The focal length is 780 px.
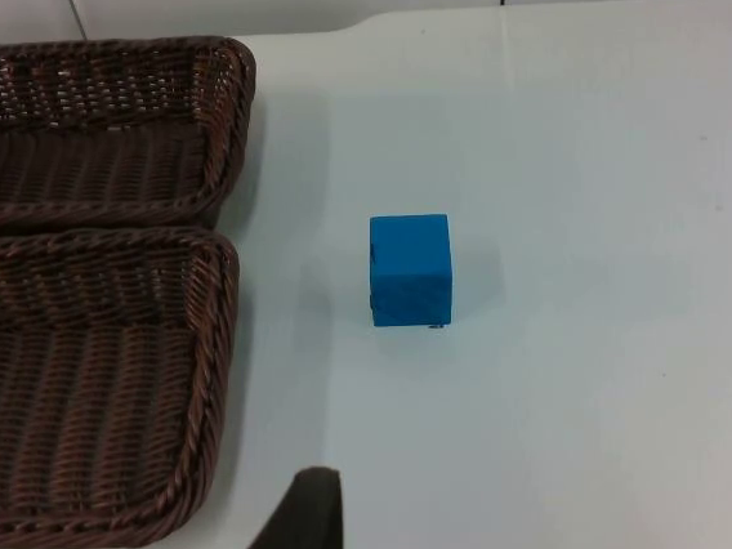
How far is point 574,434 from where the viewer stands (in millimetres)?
425

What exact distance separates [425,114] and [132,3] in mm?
309

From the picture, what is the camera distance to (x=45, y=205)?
0.485 m

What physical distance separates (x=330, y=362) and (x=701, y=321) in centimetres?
22.4

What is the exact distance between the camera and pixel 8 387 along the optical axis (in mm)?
463

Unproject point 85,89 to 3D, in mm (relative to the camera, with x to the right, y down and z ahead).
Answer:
(-213, -140, 612)

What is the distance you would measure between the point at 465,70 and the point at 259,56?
0.597 feet

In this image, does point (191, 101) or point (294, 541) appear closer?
point (294, 541)

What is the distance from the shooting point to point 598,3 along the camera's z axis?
718mm

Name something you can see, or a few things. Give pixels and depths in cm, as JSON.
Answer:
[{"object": "blue cube", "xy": [409, 268], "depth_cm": 45.3}]

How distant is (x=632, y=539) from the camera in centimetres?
38.3

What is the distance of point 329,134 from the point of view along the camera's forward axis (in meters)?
0.621

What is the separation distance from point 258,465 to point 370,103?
0.332m

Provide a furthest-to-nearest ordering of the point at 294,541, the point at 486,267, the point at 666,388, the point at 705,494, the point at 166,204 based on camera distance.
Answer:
the point at 486,267
the point at 166,204
the point at 666,388
the point at 705,494
the point at 294,541

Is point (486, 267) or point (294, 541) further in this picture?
point (486, 267)

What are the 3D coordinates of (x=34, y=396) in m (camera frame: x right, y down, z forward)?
(-0.192, 0.071, 0.457)

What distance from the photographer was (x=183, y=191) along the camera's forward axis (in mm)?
563

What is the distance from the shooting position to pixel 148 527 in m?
0.346
